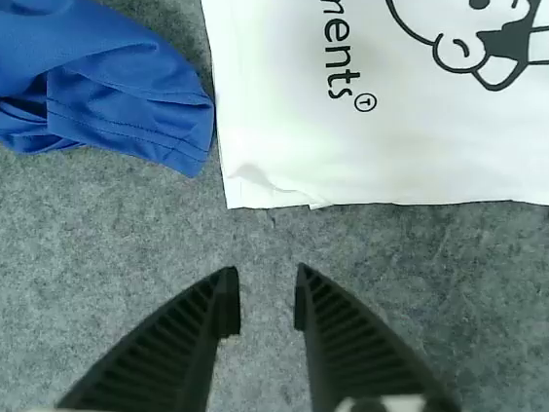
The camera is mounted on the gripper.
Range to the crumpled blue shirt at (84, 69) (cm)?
23.3
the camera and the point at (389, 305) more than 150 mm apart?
Yes
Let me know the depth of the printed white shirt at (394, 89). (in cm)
25.2
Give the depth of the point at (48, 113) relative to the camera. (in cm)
23.8
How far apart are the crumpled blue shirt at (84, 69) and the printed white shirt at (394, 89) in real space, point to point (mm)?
171
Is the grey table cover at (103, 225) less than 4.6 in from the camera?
No
